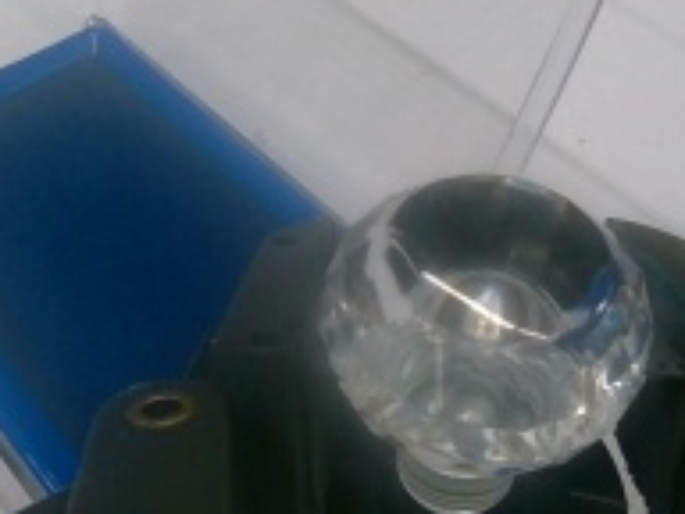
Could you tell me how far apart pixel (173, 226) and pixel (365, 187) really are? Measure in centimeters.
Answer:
5.5
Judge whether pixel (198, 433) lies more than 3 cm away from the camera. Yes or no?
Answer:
yes
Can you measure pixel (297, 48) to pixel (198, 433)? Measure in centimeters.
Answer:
19.6
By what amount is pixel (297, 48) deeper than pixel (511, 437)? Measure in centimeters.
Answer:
17.6
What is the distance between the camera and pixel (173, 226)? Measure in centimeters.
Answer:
18.6
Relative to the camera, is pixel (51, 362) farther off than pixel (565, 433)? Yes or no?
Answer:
yes
